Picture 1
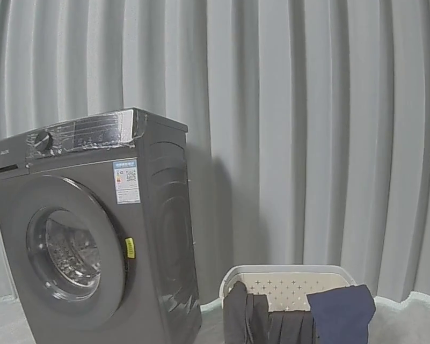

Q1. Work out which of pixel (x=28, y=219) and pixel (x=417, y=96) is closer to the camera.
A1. Pixel (x=28, y=219).

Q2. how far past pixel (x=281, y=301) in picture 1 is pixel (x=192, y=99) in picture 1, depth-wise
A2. 385 mm.

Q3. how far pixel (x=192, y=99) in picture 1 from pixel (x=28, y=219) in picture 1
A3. 768 mm.

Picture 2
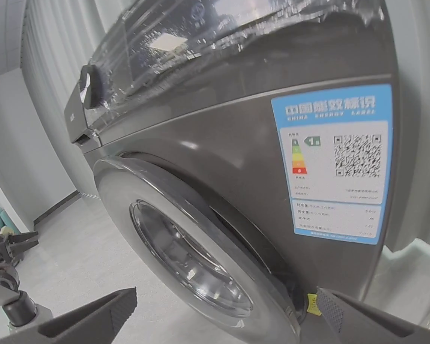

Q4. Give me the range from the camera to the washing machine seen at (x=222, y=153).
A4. 155 mm.

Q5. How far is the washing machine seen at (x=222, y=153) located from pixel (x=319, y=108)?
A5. 80 mm.

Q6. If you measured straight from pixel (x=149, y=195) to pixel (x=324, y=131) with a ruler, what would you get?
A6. 170 mm.

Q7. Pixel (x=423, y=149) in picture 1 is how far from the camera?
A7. 1023 mm.

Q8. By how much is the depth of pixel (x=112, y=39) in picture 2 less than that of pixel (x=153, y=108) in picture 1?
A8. 1111 mm.

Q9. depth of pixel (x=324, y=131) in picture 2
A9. 100 mm.

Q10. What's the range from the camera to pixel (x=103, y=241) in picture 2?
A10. 1470 mm.

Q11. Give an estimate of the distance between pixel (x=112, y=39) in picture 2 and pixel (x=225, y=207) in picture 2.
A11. 208 mm.

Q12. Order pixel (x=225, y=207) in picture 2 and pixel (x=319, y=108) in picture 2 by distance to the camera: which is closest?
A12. Pixel (x=319, y=108) in picture 2.

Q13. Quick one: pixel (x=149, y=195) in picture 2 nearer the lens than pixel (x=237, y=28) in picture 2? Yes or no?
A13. No.

